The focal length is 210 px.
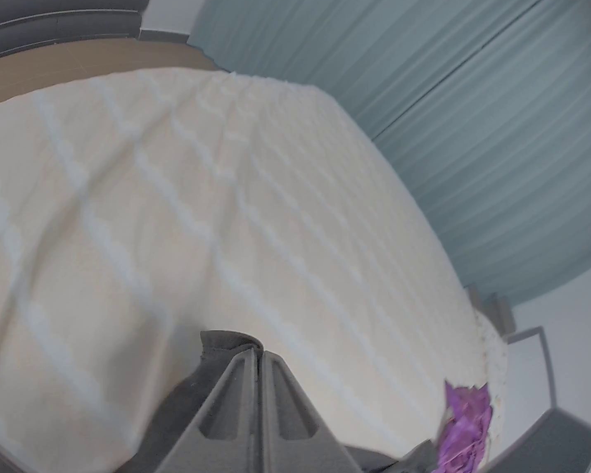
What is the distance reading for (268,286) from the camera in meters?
0.206

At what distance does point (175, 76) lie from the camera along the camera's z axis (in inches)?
10.29

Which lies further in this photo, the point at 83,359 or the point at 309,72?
the point at 309,72

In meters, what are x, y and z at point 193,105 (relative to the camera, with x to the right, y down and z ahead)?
(-0.139, -0.192, 0.257)

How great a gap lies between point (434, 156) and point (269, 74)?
3.888 ft

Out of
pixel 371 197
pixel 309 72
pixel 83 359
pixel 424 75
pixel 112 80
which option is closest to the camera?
pixel 83 359

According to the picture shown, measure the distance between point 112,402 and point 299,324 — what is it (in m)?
0.176

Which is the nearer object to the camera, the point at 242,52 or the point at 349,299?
the point at 349,299

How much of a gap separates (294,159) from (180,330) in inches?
12.65

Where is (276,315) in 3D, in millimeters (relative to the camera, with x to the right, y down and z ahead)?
(-16, 76, 198)

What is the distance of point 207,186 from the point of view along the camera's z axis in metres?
0.209

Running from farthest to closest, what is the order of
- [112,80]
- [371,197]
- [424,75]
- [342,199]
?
[424,75], [371,197], [342,199], [112,80]

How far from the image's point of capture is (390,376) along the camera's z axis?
0.924 feet

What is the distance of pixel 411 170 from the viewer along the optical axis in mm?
1251

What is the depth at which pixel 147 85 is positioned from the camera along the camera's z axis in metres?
0.213

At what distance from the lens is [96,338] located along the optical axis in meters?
0.092

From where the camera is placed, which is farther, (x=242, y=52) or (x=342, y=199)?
(x=242, y=52)

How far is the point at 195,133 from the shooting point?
0.766 ft

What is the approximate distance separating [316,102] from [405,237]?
21.64 inches

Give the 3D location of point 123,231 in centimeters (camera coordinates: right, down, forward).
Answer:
(-13.3, -0.5, 13.5)

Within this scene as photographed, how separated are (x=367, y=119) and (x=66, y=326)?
1.484 meters

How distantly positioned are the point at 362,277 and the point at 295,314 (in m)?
0.164

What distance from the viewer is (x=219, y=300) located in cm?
16.6
